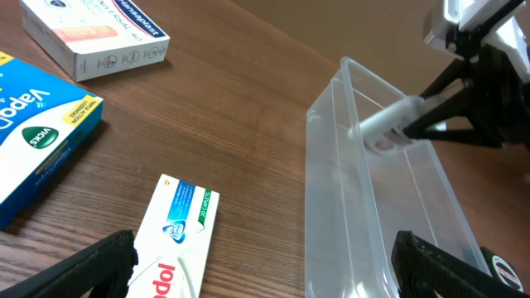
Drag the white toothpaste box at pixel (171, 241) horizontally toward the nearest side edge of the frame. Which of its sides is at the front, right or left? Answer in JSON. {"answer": "left"}
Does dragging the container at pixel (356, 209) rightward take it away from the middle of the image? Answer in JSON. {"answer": "yes"}
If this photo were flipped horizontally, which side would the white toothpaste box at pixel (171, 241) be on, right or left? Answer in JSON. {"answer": "right"}
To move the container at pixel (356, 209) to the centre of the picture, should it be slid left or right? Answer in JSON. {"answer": "left"}
